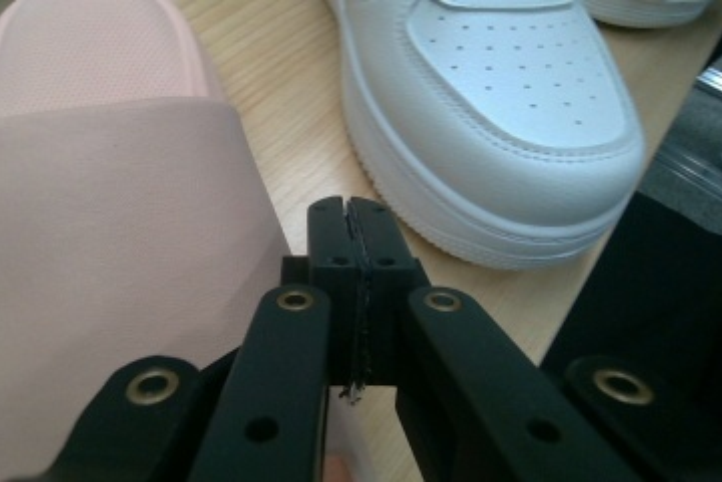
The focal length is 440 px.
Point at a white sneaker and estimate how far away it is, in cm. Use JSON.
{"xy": [512, 111], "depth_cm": 13.2}
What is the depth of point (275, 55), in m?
0.217
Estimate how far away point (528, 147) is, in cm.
12.8
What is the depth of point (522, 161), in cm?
12.8
